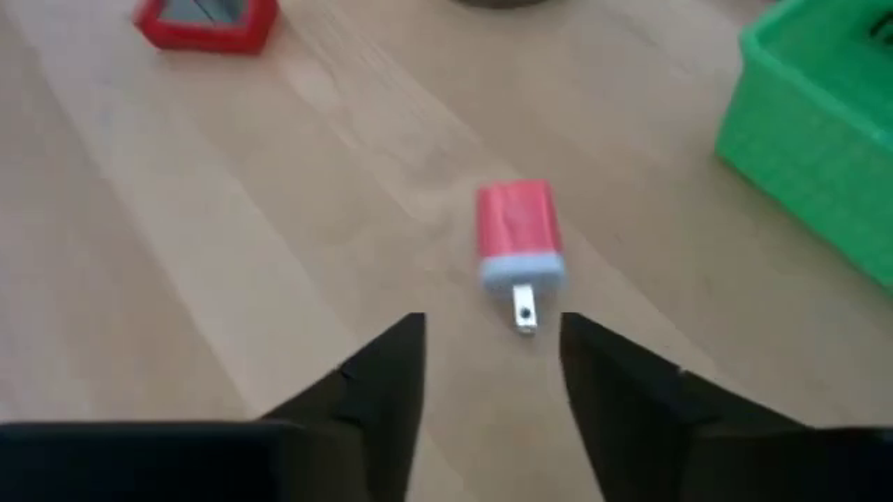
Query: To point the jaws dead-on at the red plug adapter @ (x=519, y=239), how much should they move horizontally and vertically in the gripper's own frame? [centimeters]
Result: 1.3 cm to the right; 0.7 cm up
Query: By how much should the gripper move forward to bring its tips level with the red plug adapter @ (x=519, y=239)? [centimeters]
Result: 4.7 cm
